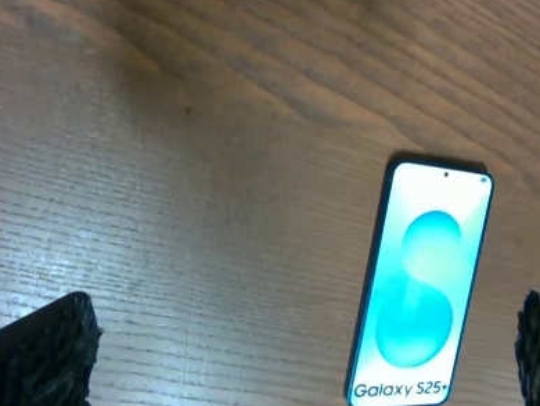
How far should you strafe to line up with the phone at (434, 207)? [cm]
Right: 7.1cm
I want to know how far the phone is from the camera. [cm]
Approximately 27.2cm
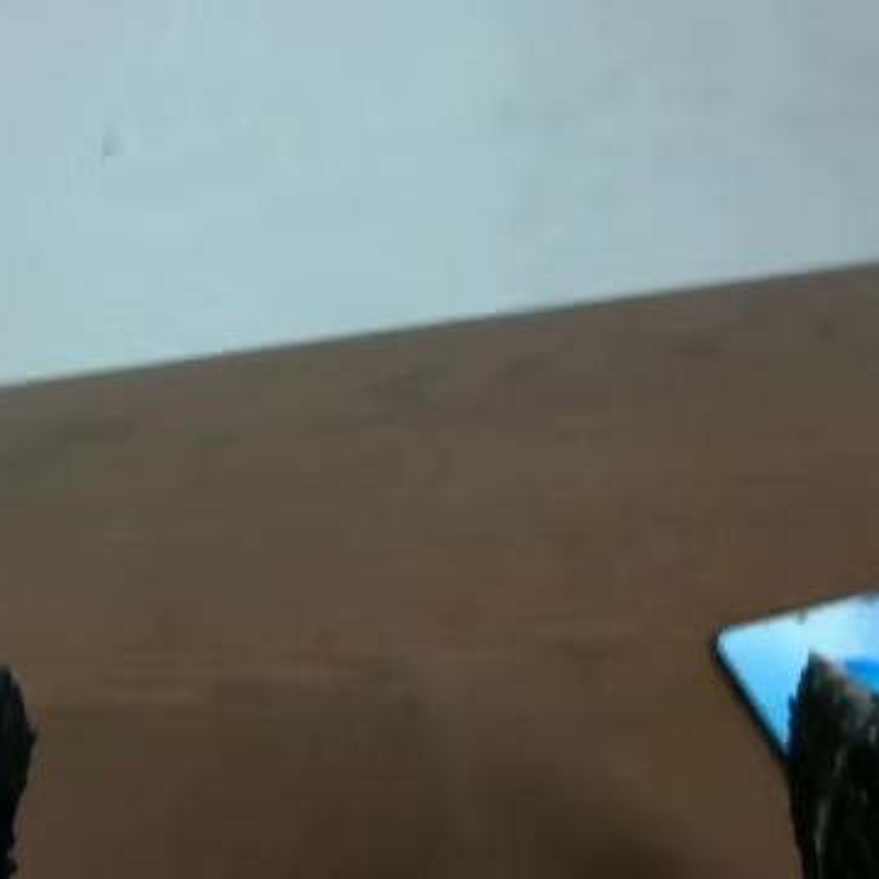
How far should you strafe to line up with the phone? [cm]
Right: 16.3cm
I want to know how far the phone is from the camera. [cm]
Approximately 29.3cm
